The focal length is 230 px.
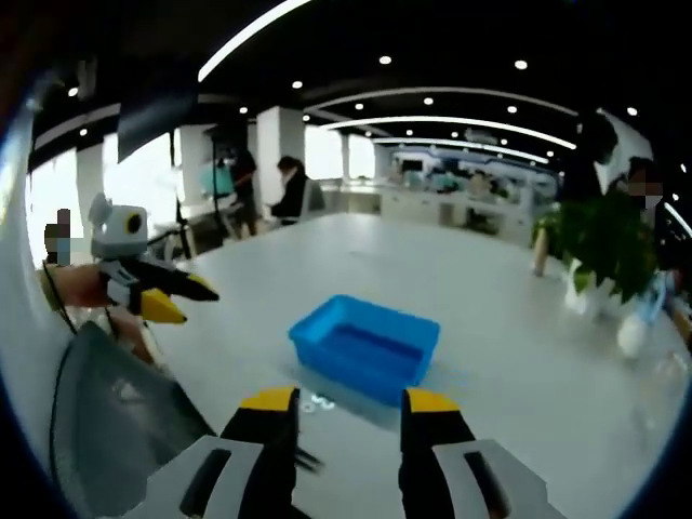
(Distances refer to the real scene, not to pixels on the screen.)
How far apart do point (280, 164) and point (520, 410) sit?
217.7 cm

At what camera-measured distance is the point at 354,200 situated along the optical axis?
3.538 metres

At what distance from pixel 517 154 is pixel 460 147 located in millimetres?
1432

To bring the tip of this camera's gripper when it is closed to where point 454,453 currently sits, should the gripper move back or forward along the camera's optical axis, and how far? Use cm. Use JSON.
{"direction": "back", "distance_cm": 8.0}

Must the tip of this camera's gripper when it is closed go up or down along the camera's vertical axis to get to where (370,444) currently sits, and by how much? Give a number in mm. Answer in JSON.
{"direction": "down", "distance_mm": 111}

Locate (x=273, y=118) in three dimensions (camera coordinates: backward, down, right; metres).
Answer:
(-3.154, -2.776, -1.321)

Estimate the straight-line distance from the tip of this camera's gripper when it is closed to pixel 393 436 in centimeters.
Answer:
13.8

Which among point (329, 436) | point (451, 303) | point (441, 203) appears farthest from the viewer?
point (441, 203)

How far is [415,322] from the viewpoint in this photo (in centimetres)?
30.7

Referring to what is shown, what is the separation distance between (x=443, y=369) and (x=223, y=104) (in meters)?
4.519

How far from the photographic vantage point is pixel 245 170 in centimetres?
221.7

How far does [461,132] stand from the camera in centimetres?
403.8

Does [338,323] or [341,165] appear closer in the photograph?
[338,323]

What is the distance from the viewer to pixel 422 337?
0.307 m

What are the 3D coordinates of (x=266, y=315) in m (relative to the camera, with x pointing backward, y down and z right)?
(-0.401, 0.070, -0.151)

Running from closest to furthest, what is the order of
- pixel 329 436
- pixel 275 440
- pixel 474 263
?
pixel 275 440 → pixel 329 436 → pixel 474 263

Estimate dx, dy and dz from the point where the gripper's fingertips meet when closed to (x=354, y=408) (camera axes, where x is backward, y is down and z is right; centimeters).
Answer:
(-11.0, 9.0, 0.2)

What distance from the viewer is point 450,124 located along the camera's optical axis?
4.013 m

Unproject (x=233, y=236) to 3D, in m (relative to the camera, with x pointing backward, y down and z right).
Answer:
(-2.283, -0.452, -1.277)

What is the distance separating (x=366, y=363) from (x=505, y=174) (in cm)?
570.3

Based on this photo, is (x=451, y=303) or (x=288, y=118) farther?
(x=288, y=118)

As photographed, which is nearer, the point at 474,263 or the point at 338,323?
the point at 338,323

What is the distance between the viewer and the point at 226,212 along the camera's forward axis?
6.728 feet

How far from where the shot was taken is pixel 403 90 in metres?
2.638

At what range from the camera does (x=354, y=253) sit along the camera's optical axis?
702 mm

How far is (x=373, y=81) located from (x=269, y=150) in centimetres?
212.2

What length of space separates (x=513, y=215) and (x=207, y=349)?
2.775 metres
